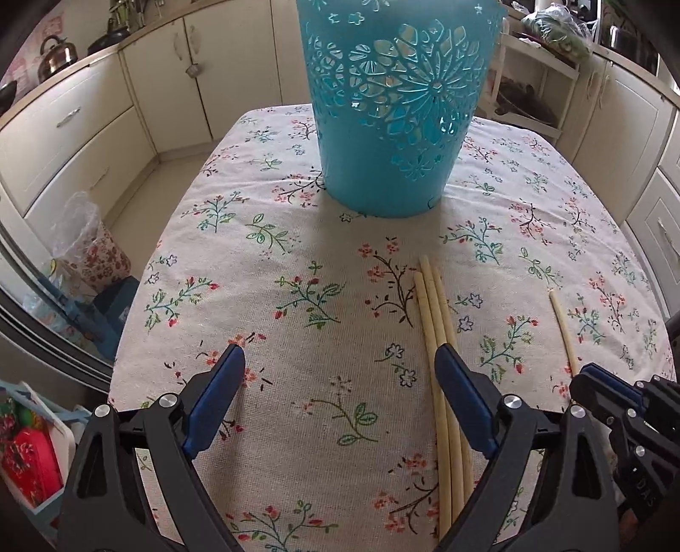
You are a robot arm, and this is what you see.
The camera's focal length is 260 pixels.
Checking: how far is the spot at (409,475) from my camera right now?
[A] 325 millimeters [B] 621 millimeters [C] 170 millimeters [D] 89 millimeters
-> D
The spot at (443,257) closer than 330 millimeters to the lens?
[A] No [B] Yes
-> B
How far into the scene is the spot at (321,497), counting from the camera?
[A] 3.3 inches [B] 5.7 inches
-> A
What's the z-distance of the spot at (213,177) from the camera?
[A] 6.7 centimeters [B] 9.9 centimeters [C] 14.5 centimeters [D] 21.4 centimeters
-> D
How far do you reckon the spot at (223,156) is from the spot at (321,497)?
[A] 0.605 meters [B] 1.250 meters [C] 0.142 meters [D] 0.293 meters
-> D
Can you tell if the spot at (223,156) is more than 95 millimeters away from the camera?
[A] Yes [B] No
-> A
